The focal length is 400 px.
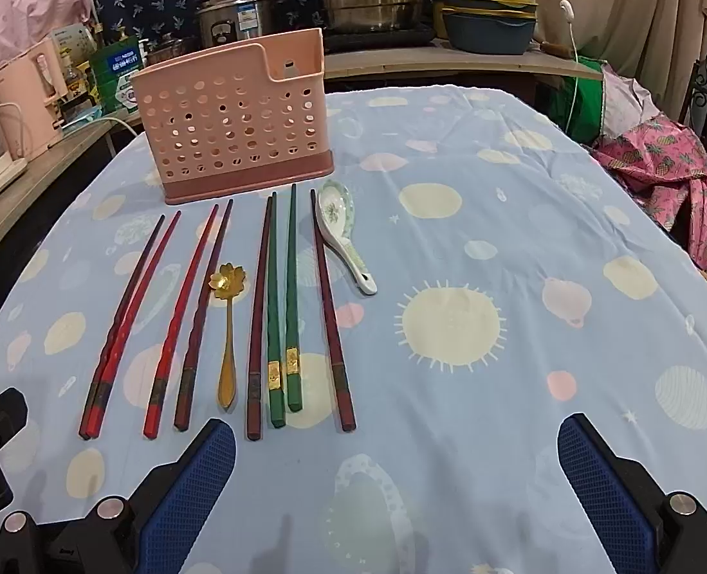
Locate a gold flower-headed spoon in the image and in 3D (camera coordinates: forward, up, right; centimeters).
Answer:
[227, 329], at (25.0, -2.7, -8.2)

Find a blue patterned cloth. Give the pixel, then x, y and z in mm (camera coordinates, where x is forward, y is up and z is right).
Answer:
(525,264), at (262, 17, 120)

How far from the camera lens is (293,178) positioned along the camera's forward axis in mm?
383

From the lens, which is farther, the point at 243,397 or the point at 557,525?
the point at 243,397

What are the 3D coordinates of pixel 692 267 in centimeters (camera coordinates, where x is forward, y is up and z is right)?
(24.4, 2.2, 28.0)

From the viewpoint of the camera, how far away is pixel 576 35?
0.953 metres

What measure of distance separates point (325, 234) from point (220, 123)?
157mm

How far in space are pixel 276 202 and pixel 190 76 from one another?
0.480ft

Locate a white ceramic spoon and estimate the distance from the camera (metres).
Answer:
(345, 233), 0.307 metres

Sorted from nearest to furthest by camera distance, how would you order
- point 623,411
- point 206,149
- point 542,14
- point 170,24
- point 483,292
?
1. point 623,411
2. point 483,292
3. point 206,149
4. point 542,14
5. point 170,24

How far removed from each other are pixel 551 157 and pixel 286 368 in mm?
356

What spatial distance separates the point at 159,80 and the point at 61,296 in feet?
0.706

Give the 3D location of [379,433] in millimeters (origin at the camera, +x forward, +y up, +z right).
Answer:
(187, -72, 12)

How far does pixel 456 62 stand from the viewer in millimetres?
698

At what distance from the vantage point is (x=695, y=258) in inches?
24.56

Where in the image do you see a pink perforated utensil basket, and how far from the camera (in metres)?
(232, 126), 0.339 metres

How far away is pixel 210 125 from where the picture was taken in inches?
13.23

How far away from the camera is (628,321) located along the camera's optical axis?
215mm

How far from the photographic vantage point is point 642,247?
0.860 ft

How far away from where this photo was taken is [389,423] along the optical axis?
191mm

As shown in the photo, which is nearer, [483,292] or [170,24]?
[483,292]
